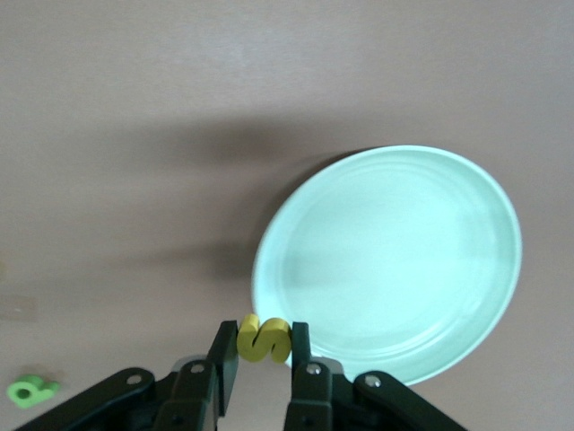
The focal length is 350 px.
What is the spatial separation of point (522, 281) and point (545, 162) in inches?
3.99

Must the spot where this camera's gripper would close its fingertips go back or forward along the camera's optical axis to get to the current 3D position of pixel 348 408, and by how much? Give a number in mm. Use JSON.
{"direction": "back", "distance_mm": 58}

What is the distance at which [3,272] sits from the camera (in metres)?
0.25

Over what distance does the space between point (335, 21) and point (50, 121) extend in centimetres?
19.5

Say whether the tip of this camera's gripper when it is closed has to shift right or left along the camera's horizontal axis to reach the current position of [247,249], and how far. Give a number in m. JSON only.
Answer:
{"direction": "left", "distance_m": 0.020}

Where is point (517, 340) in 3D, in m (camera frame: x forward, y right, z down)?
(0.313, 0.208, 0.113)

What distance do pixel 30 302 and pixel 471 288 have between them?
0.34m

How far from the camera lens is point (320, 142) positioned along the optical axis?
0.794 feet

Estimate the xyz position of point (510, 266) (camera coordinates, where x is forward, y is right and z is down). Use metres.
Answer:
(0.259, 0.167, 0.037)

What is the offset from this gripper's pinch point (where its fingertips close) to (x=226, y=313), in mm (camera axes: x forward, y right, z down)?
(115, -40, 18)

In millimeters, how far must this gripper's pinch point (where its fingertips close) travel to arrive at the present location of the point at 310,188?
105

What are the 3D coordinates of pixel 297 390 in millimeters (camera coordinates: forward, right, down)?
(106, 2, 53)

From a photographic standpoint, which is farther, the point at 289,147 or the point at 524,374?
the point at 524,374

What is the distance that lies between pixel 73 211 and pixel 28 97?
0.253 feet

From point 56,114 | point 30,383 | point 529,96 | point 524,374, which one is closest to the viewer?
point 56,114

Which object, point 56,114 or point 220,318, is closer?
point 56,114

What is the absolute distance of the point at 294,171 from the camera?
247 mm

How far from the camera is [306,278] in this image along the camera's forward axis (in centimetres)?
26.7

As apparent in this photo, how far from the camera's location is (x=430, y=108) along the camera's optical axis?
0.24 metres

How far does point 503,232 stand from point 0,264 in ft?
1.21

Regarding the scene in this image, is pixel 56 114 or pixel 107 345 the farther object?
pixel 107 345

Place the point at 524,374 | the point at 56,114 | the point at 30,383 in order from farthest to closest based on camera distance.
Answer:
the point at 524,374 → the point at 30,383 → the point at 56,114

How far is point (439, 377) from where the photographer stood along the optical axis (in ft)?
1.05

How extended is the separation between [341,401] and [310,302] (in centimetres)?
16.6

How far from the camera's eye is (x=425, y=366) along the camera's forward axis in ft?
0.93

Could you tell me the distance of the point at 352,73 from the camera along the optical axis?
23.0 centimetres

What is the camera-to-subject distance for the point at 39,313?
0.27m
